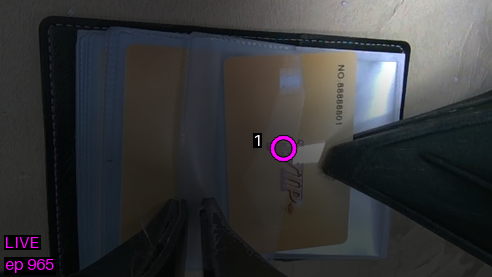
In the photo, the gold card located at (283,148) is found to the right of the gripper.
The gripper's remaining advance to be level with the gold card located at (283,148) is 2.3 cm.
